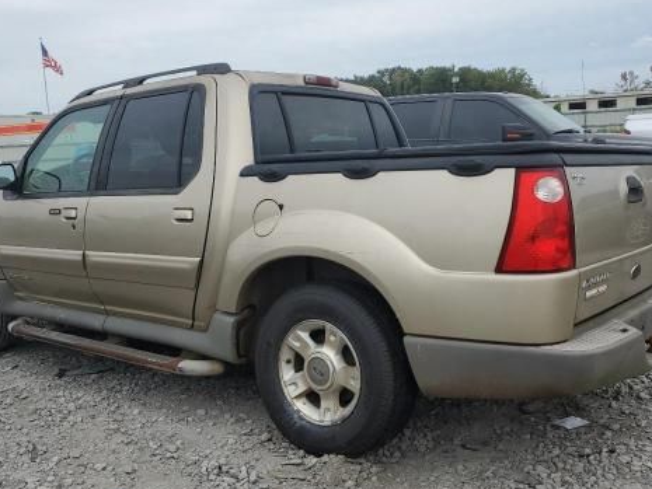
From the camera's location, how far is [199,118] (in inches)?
142

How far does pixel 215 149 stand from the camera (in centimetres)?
346

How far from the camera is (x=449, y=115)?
7813 mm

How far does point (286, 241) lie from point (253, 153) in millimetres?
606

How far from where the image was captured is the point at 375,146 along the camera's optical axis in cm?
442

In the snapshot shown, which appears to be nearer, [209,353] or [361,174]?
[361,174]

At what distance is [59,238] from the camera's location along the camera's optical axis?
13.8 feet

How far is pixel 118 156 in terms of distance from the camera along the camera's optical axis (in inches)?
157

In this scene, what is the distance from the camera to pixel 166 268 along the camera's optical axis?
359 cm

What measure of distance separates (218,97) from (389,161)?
1.13 m

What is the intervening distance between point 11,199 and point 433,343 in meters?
3.22

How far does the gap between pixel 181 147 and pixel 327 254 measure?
115cm

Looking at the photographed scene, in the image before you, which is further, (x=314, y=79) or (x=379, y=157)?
(x=314, y=79)

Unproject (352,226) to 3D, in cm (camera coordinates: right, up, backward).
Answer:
(11, 8, -293)

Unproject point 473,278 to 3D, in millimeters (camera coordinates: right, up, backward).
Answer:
(559, -128, -2660)

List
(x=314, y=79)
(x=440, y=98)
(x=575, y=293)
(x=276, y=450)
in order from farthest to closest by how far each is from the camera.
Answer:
(x=440, y=98) > (x=314, y=79) > (x=276, y=450) > (x=575, y=293)

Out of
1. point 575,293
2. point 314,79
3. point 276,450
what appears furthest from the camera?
point 314,79

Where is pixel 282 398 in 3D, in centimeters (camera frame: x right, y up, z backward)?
(-20, -72, -324)

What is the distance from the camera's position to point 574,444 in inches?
129

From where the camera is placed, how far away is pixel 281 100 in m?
3.80

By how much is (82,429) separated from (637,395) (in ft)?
9.88

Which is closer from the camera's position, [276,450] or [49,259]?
[276,450]

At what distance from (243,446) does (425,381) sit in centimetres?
108
